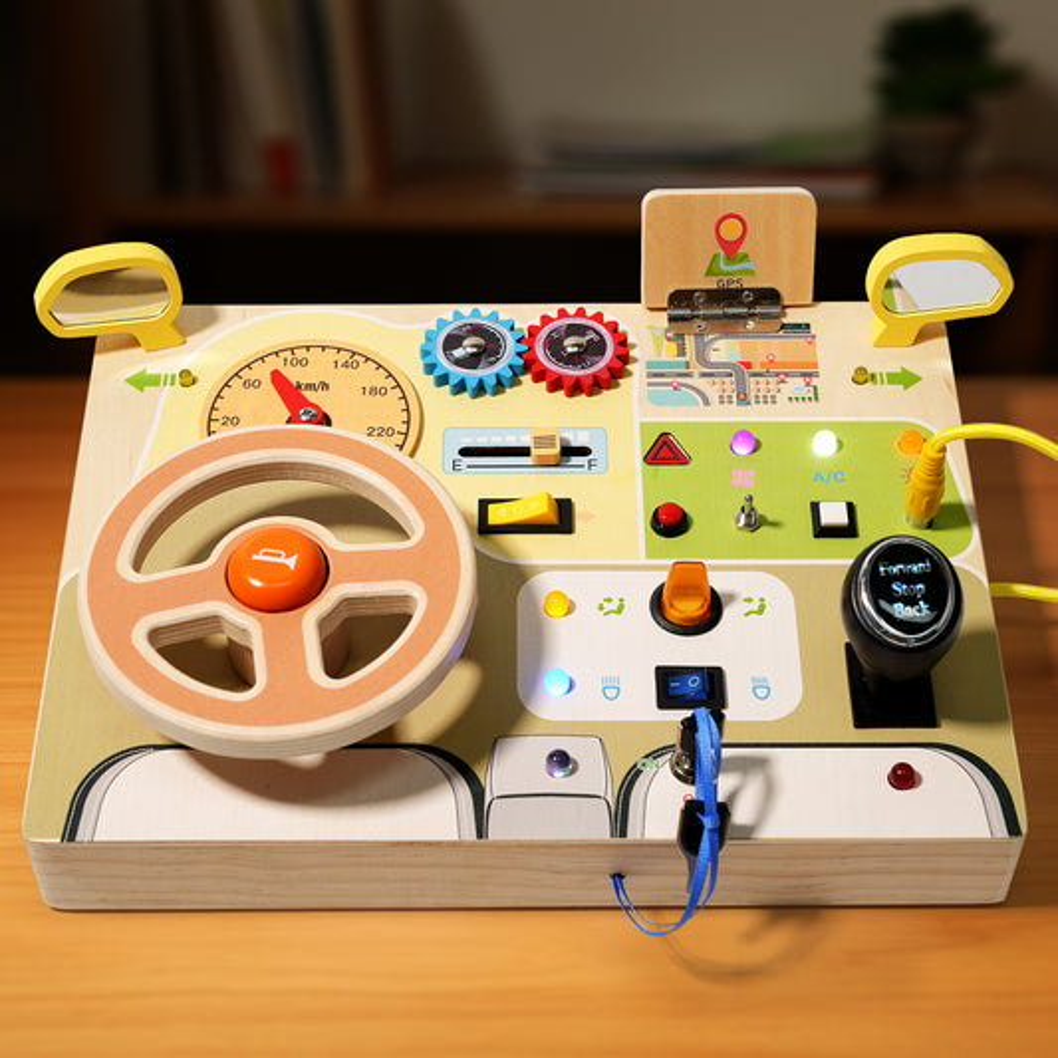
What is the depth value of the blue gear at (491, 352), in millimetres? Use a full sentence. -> The blue gear at (491, 352) lies at roughly 958 millimetres from the camera.
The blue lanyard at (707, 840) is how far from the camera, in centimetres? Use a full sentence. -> Looking through the camera, the blue lanyard at (707, 840) is about 81.0 centimetres away.
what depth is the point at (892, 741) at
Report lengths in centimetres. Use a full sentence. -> The z-distance from the camera to the point at (892, 741) is 85.4 centimetres.
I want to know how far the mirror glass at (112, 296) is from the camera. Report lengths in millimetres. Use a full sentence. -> The mirror glass at (112, 296) lies at roughly 974 millimetres from the camera.
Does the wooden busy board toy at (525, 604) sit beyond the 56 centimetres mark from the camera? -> Yes
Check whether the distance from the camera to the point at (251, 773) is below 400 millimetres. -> No
